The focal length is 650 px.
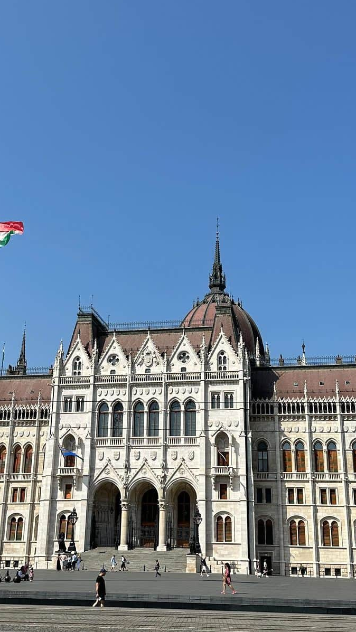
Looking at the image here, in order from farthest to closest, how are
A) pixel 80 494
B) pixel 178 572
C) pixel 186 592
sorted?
pixel 80 494
pixel 178 572
pixel 186 592

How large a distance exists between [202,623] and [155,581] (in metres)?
19.7

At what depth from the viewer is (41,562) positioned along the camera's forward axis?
5874 cm

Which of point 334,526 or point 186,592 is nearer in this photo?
point 186,592

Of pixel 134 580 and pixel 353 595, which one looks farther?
pixel 134 580

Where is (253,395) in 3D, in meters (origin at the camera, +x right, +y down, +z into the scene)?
(7.57, 8.12, 65.80)

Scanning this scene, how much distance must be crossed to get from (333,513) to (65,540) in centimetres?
2470

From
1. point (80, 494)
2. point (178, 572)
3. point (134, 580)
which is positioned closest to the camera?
point (134, 580)

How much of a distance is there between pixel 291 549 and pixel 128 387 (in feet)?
69.0

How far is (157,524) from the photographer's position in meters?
62.1

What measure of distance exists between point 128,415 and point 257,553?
683 inches

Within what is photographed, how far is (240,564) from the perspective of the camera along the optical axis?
182 ft

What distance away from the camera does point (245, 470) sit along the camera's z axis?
191 ft

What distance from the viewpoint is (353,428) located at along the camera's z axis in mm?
60859

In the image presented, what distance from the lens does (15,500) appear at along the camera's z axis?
216ft

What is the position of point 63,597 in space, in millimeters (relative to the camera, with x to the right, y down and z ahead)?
(-4323, 10684, 24201)

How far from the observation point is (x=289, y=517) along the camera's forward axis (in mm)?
59857

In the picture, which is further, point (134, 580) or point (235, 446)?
point (235, 446)

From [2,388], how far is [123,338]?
53.5ft

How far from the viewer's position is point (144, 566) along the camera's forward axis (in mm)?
52733

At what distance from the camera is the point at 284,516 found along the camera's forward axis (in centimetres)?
5987

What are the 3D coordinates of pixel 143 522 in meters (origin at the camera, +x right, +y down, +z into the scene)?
(-3.33, 20.27, 62.80)

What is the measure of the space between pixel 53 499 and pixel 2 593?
37504mm
